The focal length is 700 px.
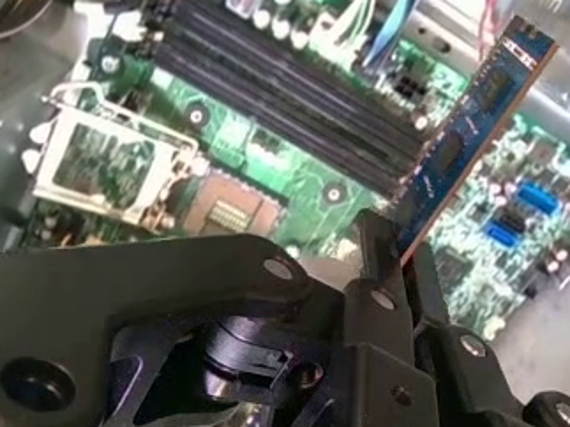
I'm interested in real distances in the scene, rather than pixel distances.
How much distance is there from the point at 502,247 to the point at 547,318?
0.141ft

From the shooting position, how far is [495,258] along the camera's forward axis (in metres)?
0.356

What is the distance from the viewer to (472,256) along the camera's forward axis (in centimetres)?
35.7

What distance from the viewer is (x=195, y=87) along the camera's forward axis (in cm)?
32.9

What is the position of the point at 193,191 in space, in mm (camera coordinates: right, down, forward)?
(-44, -10, 353)

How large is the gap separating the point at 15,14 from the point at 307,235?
0.163 metres

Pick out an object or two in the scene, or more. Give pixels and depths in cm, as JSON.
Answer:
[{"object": "ram", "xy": [477, 110], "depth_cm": 14.3}]

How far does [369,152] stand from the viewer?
333 mm

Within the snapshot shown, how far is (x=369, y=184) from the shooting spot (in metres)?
0.340

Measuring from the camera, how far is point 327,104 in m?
0.327

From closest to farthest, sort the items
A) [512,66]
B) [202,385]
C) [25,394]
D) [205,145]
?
1. [25,394]
2. [202,385]
3. [512,66]
4. [205,145]

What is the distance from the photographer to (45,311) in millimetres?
81

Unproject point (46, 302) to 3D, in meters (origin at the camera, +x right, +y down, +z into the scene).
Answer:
(-0.027, 0.010, 0.083)

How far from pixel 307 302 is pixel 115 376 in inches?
1.48

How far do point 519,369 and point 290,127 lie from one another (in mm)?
167

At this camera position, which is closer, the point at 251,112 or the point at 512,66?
the point at 512,66

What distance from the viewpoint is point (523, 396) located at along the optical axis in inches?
12.94

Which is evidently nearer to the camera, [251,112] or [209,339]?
[209,339]
